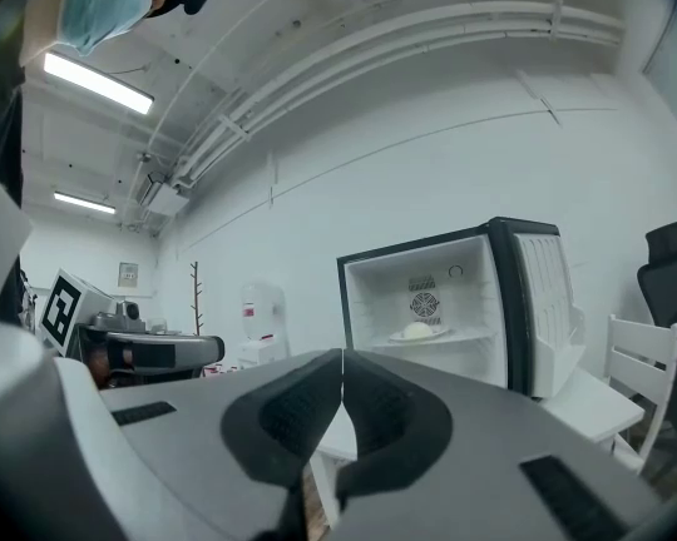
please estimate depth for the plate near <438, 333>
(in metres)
0.452 metres
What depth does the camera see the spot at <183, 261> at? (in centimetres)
262.9 centimetres
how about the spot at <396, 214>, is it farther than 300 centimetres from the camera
Nope
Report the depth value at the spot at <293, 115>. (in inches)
66.1 inches
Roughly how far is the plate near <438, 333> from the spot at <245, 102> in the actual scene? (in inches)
79.2 inches
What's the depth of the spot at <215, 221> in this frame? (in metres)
2.197 metres
